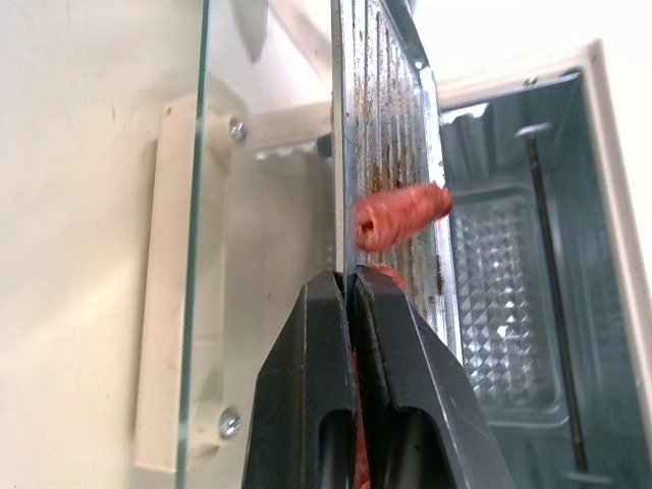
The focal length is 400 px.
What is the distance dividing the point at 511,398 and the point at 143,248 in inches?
13.94

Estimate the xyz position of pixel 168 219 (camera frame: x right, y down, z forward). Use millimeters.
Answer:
(-67, -11, 177)

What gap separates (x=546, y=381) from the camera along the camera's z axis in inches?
14.02

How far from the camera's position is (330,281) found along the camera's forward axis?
0.09 m

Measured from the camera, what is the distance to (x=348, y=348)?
0.221 feet

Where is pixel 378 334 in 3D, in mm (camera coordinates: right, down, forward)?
(10, 15, 68)

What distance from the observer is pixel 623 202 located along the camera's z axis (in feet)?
0.72

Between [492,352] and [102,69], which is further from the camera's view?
[492,352]

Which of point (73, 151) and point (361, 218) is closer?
point (361, 218)

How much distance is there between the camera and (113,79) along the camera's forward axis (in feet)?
0.57

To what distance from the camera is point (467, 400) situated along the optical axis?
62 millimetres

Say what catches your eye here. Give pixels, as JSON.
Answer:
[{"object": "lowered door", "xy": [193, 255]}]

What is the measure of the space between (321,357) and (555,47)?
0.28 m

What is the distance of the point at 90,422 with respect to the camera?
13.8 cm

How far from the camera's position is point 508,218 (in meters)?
0.41

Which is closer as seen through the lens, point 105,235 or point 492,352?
point 105,235

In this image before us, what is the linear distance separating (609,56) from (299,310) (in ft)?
0.87

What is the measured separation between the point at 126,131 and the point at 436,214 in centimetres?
13.8
